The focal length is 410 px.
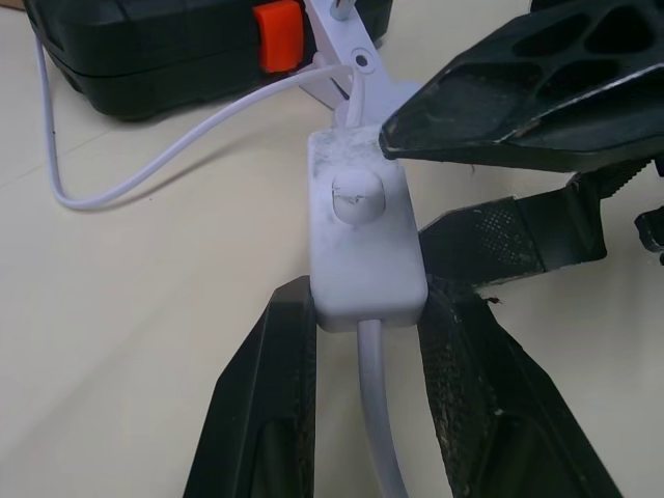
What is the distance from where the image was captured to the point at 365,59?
0.831 feet

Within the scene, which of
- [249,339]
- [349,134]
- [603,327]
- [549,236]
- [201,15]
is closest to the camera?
[249,339]

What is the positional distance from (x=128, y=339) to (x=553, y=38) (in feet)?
0.554

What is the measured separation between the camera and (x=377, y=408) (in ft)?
0.288

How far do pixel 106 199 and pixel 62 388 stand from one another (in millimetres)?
102

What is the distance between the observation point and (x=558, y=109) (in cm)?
6.3

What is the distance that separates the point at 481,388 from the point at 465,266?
81 mm

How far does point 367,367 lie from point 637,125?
0.065 metres

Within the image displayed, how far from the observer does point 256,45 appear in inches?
10.27

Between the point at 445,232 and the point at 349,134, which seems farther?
the point at 445,232

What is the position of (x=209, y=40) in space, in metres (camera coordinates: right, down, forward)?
(-0.074, -0.126, 0.244)

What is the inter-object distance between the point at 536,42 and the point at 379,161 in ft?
0.121

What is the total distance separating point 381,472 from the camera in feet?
0.296

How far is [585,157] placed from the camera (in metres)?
0.064

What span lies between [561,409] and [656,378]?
135 millimetres

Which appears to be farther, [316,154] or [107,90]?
[107,90]

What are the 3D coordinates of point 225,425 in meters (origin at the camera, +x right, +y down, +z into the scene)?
(-0.015, 0.025, 0.059)

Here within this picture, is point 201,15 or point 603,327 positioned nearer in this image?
point 603,327

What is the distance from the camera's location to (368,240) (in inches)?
3.36

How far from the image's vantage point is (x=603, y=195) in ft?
0.433

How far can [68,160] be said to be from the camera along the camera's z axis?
0.780 feet

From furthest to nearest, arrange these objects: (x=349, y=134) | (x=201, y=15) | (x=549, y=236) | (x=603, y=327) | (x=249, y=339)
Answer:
(x=201, y=15), (x=603, y=327), (x=549, y=236), (x=349, y=134), (x=249, y=339)

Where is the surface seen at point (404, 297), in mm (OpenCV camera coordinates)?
(14, 9, 81)
